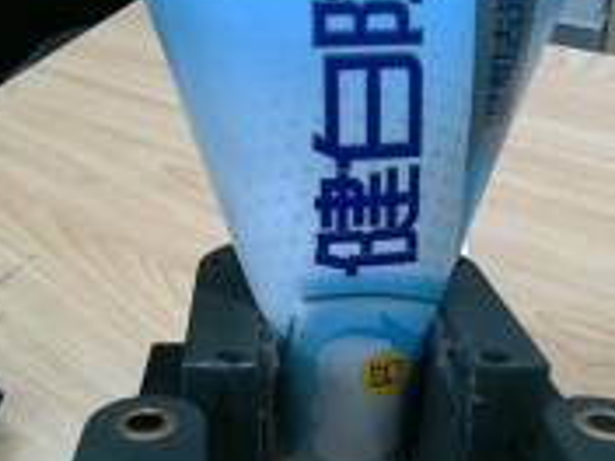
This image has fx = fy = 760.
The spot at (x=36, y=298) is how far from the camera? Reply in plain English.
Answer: Measured from the camera, the spot at (x=36, y=298) is 0.320 m away.
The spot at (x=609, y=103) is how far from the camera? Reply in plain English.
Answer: Measured from the camera, the spot at (x=609, y=103) is 0.377 m away.
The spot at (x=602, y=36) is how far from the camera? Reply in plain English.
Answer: Measured from the camera, the spot at (x=602, y=36) is 1.493 m away.
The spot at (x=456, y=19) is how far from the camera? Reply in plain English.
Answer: Measured from the camera, the spot at (x=456, y=19) is 0.074 m away.
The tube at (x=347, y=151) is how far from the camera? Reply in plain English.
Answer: Measured from the camera, the tube at (x=347, y=151) is 0.076 m away.
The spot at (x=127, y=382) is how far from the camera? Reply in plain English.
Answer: Measured from the camera, the spot at (x=127, y=382) is 0.280 m away.
